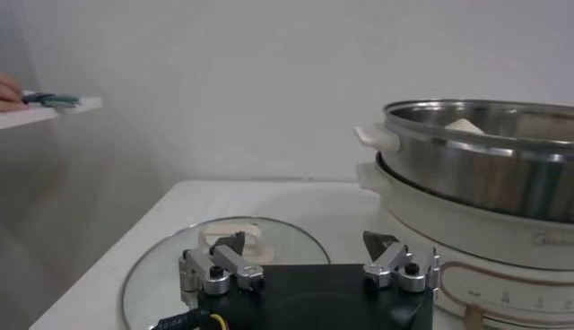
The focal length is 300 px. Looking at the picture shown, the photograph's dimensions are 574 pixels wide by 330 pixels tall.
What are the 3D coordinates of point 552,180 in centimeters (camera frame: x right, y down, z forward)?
(22.8, 0.9, 25.3)

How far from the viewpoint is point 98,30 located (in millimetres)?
654

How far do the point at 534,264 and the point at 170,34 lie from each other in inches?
28.58

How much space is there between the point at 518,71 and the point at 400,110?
15.06 inches

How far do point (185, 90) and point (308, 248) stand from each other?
0.47 metres

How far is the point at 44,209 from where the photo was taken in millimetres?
840

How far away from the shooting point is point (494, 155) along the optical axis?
0.880 ft

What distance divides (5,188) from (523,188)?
3.777 feet

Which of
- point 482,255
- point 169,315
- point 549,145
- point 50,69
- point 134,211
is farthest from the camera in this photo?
point 134,211

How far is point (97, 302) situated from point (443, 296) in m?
0.42

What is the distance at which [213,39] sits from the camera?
644 mm

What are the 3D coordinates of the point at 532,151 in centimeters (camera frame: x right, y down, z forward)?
(21.2, -1.6, 25.3)

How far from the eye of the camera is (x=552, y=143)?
0.808ft

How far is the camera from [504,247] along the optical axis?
285mm

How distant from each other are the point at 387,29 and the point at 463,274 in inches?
19.79

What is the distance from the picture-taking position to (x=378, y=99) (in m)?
0.66

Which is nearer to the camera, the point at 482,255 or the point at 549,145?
the point at 549,145

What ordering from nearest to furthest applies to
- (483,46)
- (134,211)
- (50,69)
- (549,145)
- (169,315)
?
1. (549,145)
2. (169,315)
3. (483,46)
4. (50,69)
5. (134,211)

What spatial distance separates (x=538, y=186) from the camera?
0.845 feet

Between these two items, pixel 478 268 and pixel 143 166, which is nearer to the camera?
pixel 478 268

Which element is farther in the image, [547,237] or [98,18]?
[98,18]

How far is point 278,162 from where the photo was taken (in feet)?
2.41

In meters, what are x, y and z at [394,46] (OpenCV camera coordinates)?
(0.226, -0.261, 0.622)
